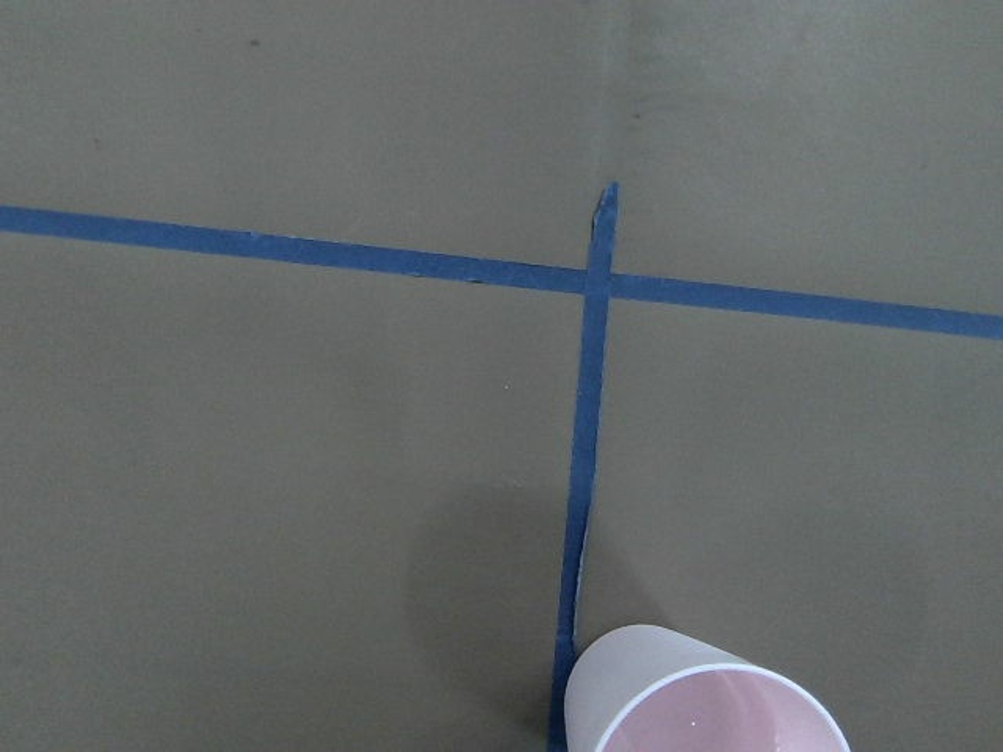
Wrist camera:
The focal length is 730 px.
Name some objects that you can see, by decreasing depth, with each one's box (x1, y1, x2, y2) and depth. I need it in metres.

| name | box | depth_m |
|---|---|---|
| blue tape | [611, 274, 1003, 340] | 0.290 |
| blue tape | [549, 183, 619, 752] | 0.289 |
| blue tape | [0, 205, 586, 295] | 0.273 |

